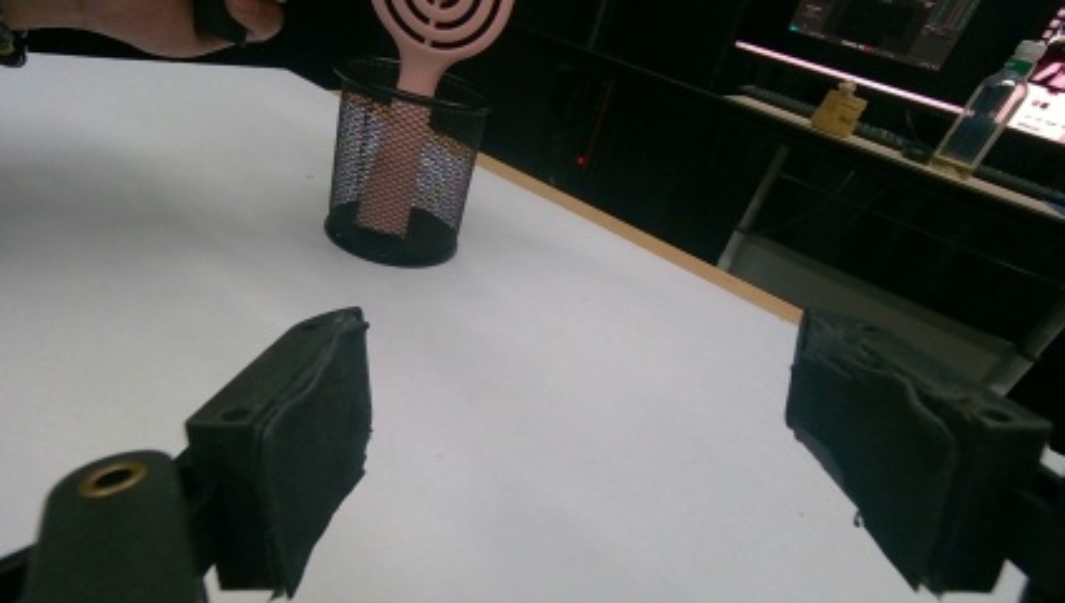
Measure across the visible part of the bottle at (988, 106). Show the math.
True size ≈ 8.1 cm
Opposite edges: (972, 95), (1009, 121)
Apparent size = √((1009 − 972)² + (121 − 95)²) = 45 px
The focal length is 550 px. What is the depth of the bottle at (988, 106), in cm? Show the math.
Distance = focal length × true size ÷ apparent size = 550 × 8.1 ÷ 45 = 99.0 cm
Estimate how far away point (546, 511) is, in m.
0.200
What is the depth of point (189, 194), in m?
0.324
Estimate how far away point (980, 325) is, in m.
1.435
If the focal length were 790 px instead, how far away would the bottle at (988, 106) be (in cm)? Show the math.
Distance = focal length × true size ÷ apparent size = 790 × 8.1 ÷ 45 = 142.2 cm
